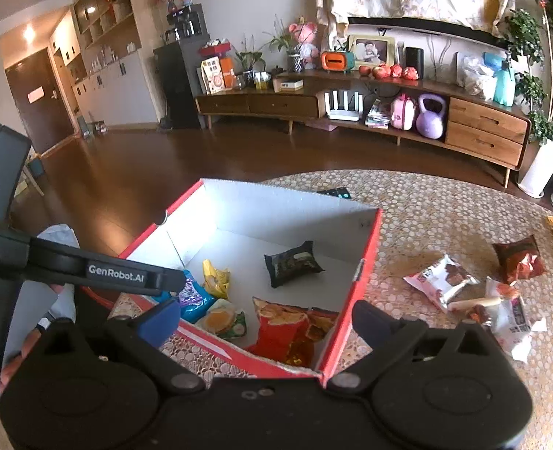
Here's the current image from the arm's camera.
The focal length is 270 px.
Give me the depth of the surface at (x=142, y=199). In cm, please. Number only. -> 167.1
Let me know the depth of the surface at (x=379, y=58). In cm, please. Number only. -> 150.6
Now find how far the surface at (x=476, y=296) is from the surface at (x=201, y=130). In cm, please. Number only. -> 252.5
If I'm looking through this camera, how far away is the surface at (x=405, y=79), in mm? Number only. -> 1363
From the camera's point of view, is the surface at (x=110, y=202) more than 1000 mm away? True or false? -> true
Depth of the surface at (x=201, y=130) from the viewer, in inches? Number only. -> 94.7
